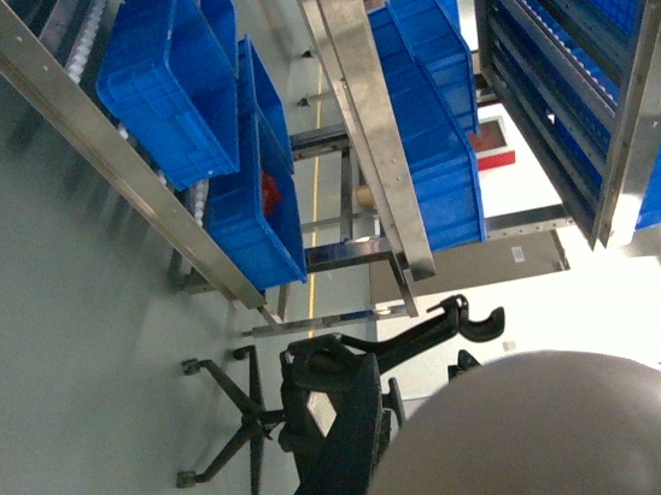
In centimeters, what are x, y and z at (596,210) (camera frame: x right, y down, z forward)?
(70.2, -9.9, 124.4)

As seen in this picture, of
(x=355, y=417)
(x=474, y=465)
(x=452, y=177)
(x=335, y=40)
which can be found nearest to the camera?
(x=474, y=465)

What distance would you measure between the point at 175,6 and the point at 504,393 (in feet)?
4.005

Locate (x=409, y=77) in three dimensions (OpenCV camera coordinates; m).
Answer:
(0.207, -0.445, 1.260)

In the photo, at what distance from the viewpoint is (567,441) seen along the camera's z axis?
6.6cm

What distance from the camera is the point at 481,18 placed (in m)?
1.705

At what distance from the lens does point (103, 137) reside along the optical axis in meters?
1.060

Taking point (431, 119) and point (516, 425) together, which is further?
point (431, 119)

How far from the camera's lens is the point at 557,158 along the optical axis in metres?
1.508

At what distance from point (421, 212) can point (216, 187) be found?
0.592 meters

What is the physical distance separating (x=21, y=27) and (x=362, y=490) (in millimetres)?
1024

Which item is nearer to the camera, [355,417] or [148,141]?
[355,417]

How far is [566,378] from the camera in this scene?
74 millimetres

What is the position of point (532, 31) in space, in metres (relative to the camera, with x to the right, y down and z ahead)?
(0.583, -0.626, 1.369)

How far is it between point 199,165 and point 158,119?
0.476ft

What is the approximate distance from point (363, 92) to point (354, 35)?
11.1 cm

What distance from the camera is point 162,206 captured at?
1.231m

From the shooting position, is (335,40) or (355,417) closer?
(355,417)

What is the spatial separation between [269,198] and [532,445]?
157.3 centimetres

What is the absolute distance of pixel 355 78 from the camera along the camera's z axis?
0.890 metres

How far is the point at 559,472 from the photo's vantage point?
64mm

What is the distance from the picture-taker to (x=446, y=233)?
4.327ft

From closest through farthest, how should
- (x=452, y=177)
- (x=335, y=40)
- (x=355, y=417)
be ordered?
(x=355, y=417) → (x=335, y=40) → (x=452, y=177)
